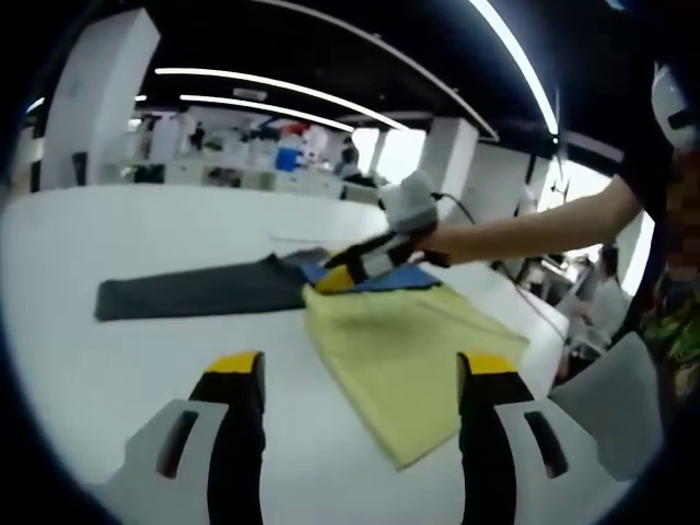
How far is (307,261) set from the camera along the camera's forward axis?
0.44 metres

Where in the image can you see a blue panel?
(385, 278)

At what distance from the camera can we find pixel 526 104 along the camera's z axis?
2305mm

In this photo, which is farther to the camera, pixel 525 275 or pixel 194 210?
pixel 525 275

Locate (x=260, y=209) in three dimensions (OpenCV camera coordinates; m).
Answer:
(-0.323, -0.156, 0.706)

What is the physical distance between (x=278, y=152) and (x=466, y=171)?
3.76m

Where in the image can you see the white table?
[97, 371]

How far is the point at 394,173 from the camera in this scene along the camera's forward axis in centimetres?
569.8

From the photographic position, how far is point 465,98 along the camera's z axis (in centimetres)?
304.0

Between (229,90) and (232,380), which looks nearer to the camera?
(232,380)

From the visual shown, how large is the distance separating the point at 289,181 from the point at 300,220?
183.0 cm

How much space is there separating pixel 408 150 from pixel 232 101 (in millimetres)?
4860

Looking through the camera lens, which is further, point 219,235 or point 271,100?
point 271,100

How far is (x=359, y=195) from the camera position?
3.02 metres

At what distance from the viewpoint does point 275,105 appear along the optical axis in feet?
16.07

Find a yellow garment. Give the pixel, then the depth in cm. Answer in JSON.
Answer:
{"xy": [411, 357], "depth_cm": 27.1}

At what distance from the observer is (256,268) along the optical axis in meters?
0.37

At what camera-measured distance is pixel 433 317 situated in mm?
373

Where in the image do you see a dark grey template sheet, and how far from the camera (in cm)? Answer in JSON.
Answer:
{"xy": [197, 293], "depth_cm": 25.9}

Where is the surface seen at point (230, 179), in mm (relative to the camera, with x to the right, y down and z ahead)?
(-2728, -1629, 4192)

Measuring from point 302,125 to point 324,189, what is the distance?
13.544 ft
